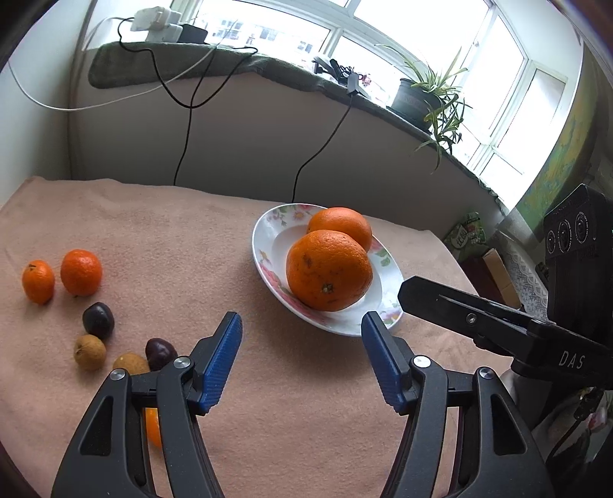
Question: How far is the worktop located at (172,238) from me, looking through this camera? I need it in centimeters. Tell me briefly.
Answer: I'd estimate 21.1 centimetres.

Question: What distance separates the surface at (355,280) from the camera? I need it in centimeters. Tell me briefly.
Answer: Depth: 17.9 centimetres.

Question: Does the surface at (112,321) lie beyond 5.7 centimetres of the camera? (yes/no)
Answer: Yes.

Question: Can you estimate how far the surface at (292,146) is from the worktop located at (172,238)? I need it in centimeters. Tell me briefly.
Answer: ~29.1 centimetres

